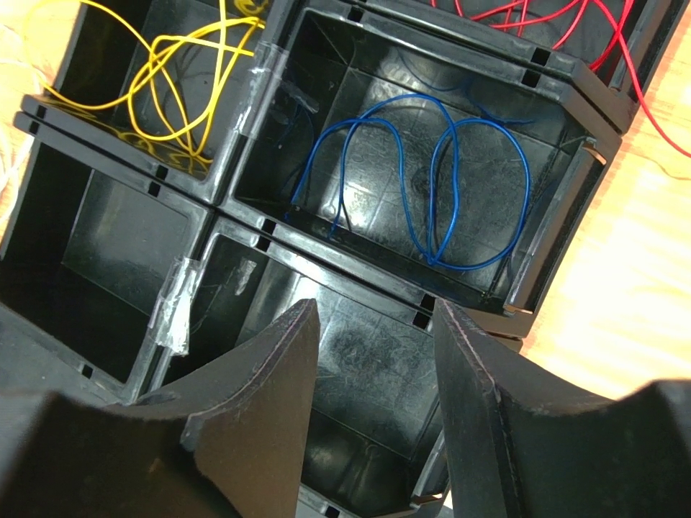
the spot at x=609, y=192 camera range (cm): 26.4
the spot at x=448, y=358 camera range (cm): 10.9
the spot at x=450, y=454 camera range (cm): 10.9
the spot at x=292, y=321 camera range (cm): 12.1
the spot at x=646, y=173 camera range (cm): 25.8
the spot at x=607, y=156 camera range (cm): 23.2
